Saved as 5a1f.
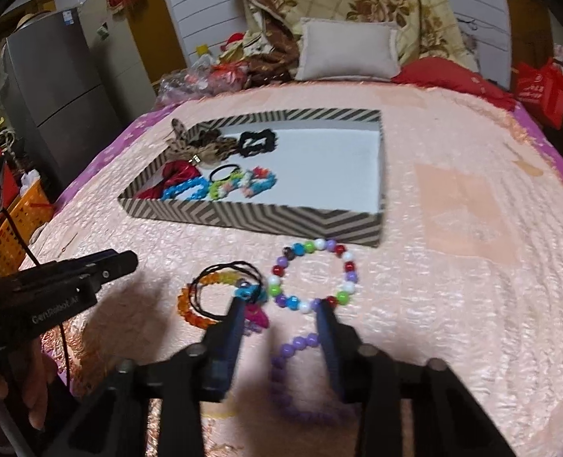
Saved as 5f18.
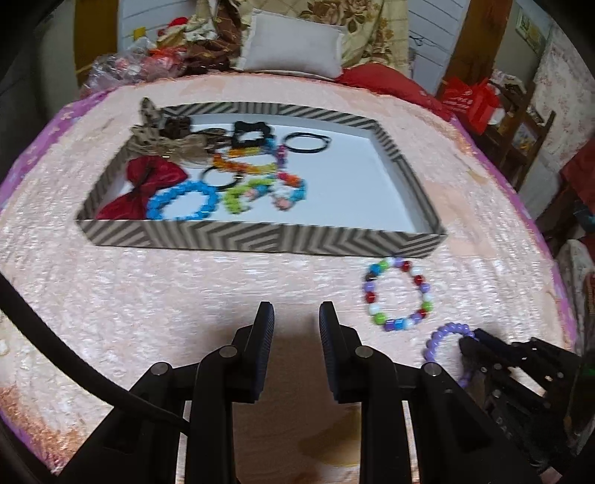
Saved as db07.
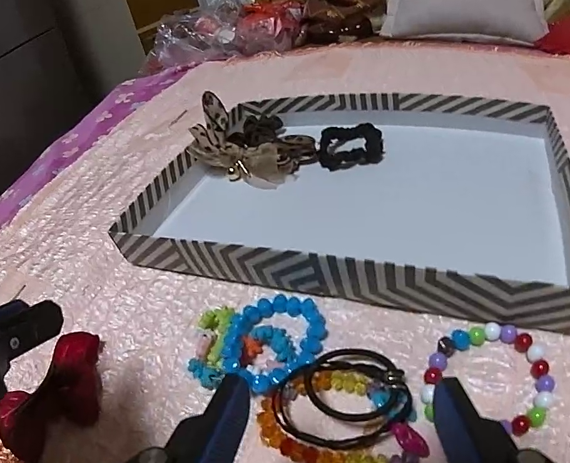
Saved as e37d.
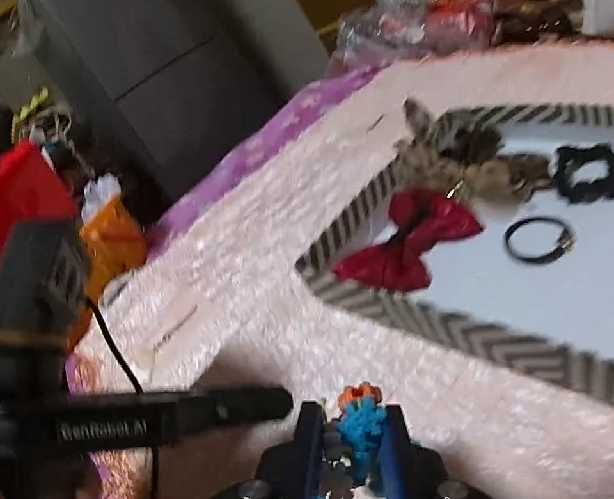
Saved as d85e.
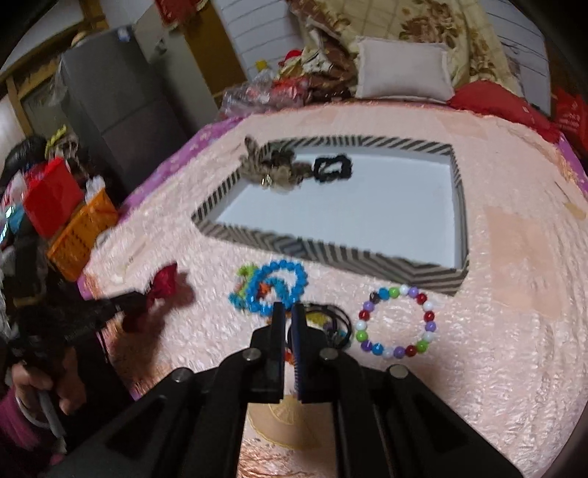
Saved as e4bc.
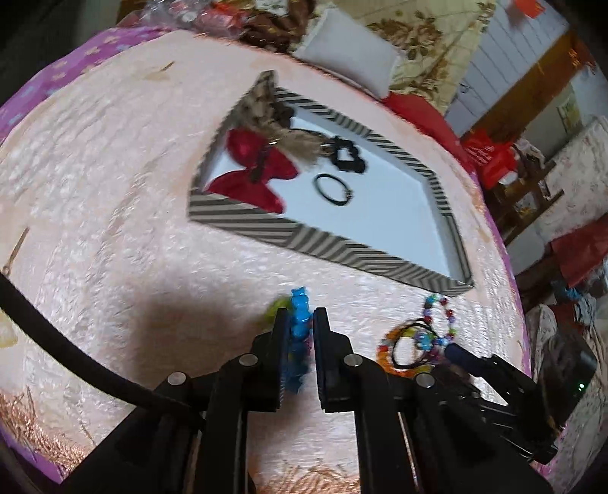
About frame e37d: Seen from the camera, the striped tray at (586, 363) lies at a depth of 4.4 in.
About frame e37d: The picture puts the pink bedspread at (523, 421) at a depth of 5.4 in.
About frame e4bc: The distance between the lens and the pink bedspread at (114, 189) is 5.5 in.
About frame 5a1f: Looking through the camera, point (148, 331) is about 6.6 in away.
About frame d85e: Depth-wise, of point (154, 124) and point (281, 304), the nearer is point (281, 304).
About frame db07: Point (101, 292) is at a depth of 11.4 in.
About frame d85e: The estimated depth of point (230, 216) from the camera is 13.0 in.
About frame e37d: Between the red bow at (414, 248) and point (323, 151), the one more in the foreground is the red bow at (414, 248).
